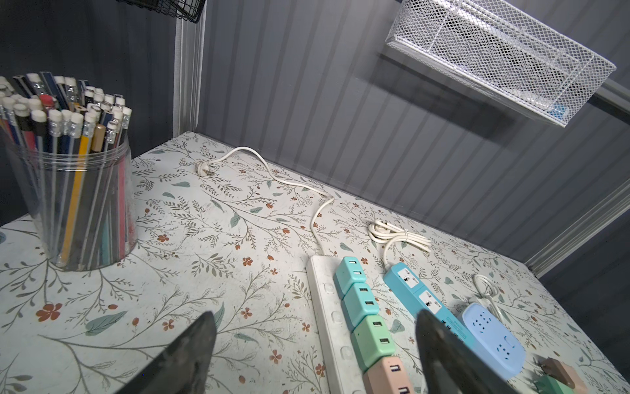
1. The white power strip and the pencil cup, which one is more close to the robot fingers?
white power strip
